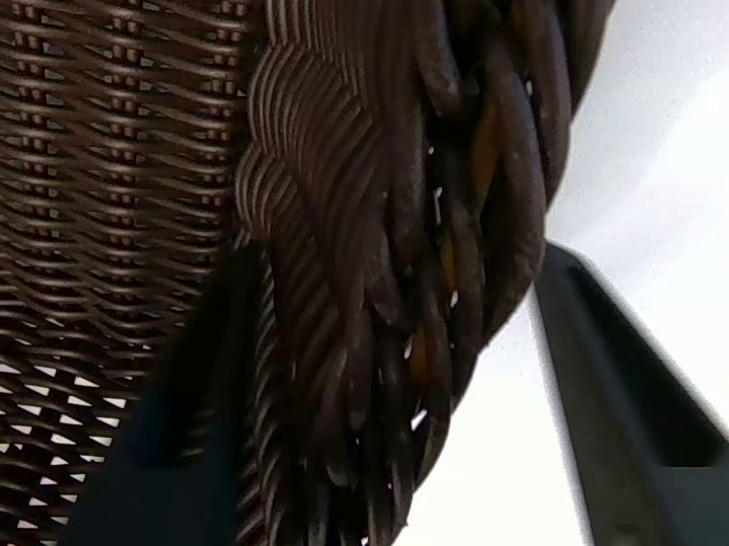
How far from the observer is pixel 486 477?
27.3cm

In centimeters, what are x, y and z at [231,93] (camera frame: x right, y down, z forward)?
(-2.9, -3.9, 14.3)

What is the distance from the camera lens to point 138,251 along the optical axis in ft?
0.55

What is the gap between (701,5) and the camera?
18.2 cm

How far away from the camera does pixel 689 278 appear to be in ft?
0.75

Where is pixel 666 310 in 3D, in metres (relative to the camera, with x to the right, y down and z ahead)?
(0.106, 0.013, 0.234)

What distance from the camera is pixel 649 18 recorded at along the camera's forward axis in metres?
0.18

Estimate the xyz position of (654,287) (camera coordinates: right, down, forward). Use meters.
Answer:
(0.099, 0.005, 0.230)

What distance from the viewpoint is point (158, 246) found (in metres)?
0.17

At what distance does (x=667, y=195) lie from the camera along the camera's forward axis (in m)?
0.21

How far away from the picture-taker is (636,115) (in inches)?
7.81

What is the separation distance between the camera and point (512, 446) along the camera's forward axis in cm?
26.4
